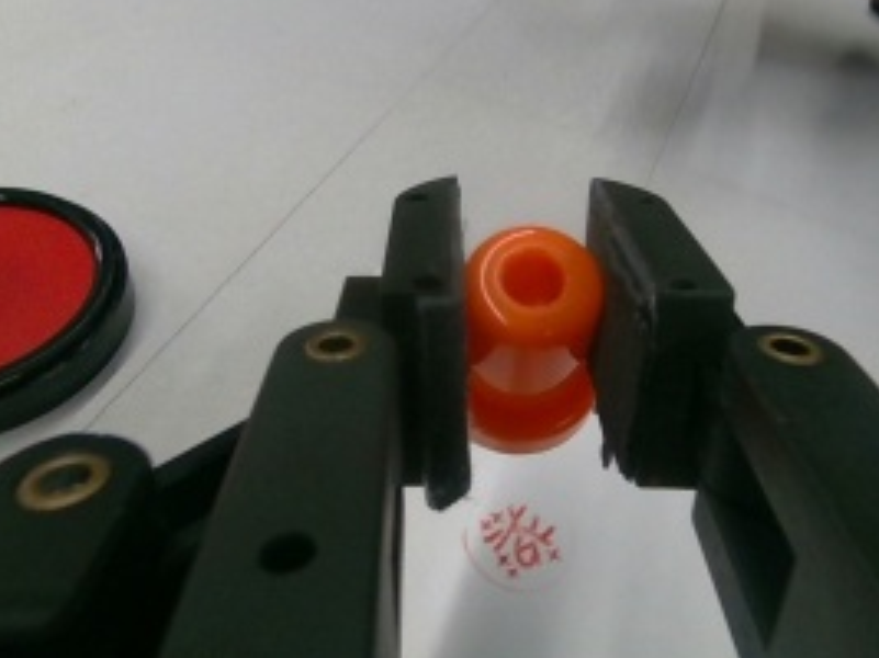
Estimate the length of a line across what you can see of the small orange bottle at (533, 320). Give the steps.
Actual size: about 3.1 cm
Edge pixels: (533, 228), (533, 449)
Apparent size = 449 - 228 = 221 px
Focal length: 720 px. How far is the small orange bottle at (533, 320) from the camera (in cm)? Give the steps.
Depth = focal length * actual size / apparent size = 720 * 3.1 / 221 = 10.1 cm
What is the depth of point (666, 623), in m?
0.145
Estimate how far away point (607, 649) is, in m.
0.140
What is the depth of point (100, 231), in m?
0.177
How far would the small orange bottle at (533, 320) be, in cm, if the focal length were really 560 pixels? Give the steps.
Depth = focal length * actual size / apparent size = 560 * 3.1 / 221 = 7.9 cm
